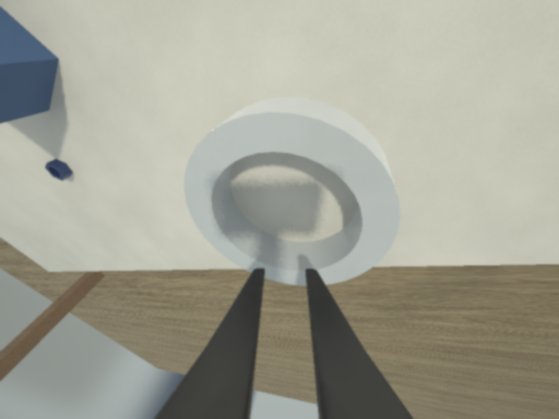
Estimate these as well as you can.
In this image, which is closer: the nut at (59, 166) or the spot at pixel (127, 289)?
nut at (59, 166)

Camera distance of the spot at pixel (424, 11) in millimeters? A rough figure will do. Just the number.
71

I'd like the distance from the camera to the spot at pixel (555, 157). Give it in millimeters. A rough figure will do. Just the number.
87

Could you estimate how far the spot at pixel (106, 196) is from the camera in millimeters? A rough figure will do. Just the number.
171

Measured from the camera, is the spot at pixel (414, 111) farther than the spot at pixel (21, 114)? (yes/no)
no

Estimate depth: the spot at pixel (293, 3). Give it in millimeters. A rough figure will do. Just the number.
77

